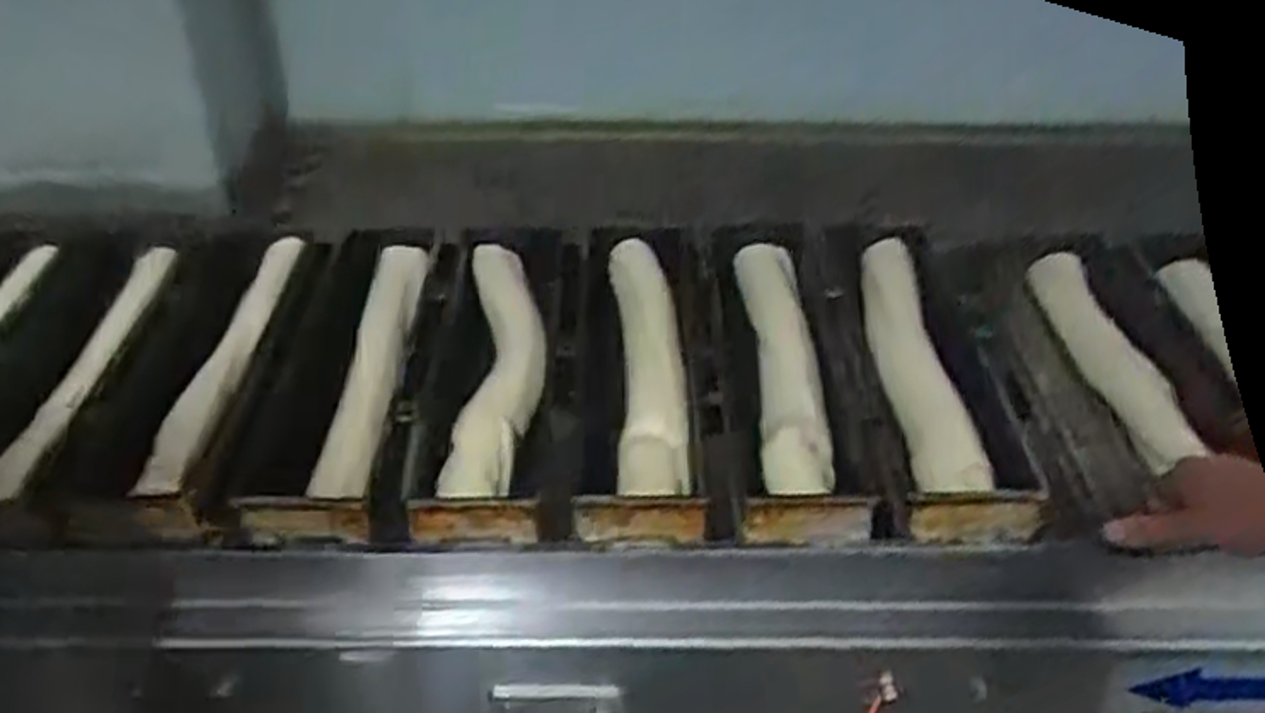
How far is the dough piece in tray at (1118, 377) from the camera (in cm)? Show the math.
Edge pixels: (1038, 259), (1183, 458)
True size ≈ 19.8 cm
Size in the image = √((1183 − 1038)² + (458 − 259)²) = 246 px
Focal length ≈ 1140 px
Distance = focal length × true size ÷ size in the image = 1140 × 19.8 ÷ 246 = 91.8 cm
